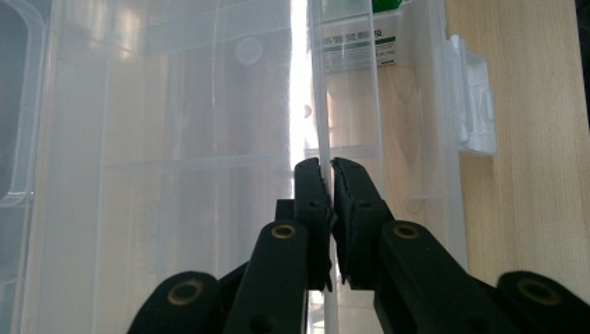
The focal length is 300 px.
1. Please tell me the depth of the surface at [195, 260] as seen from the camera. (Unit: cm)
22.5 centimetres
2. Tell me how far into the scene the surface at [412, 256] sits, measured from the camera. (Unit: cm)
6.4 centimetres
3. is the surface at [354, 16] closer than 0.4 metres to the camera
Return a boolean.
True
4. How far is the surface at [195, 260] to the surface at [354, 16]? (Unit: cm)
21.2 centimetres
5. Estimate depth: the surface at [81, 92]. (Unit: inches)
10.0 inches
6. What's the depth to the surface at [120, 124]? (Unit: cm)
25.3 centimetres
